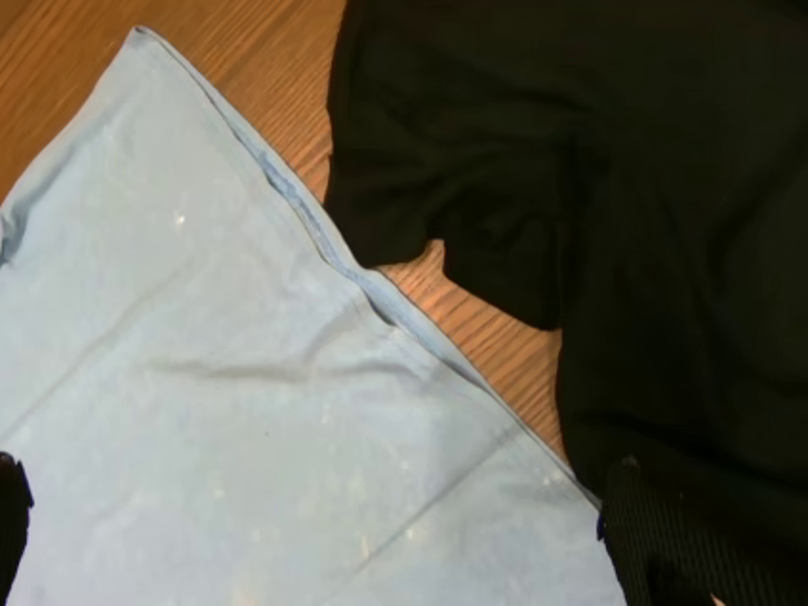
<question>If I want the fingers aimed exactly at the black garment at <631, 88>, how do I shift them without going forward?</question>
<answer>Right: 7.1in, then up: 0.6in</answer>
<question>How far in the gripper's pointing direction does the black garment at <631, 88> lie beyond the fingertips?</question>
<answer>Around 11.5in</answer>
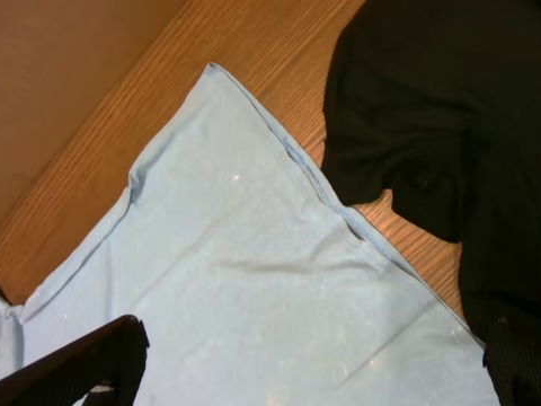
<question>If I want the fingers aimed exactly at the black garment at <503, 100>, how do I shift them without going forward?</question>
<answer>Right: 7.1in, then up: 0.5in</answer>
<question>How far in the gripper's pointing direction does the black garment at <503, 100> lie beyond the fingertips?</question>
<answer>Around 11.5in</answer>
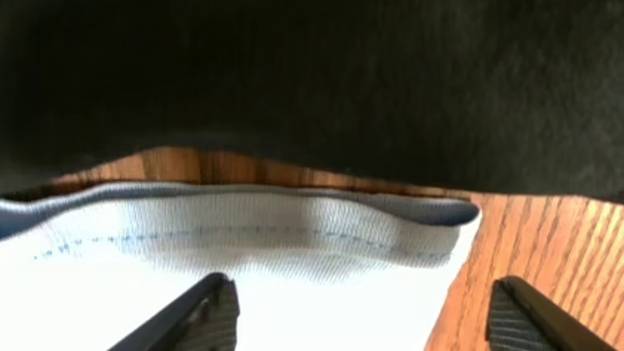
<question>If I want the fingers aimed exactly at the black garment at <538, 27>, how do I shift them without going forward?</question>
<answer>Right: 0.9in, then up: 2.2in</answer>
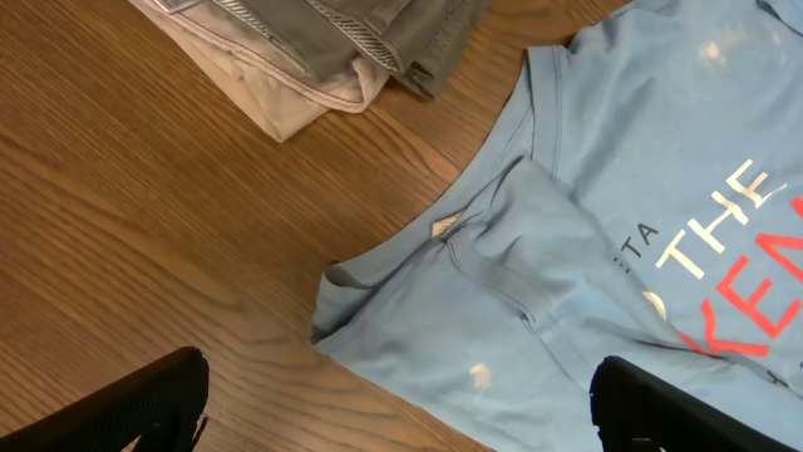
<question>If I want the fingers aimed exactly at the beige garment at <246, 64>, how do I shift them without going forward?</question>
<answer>Left: 3.8in, then up: 2.1in</answer>
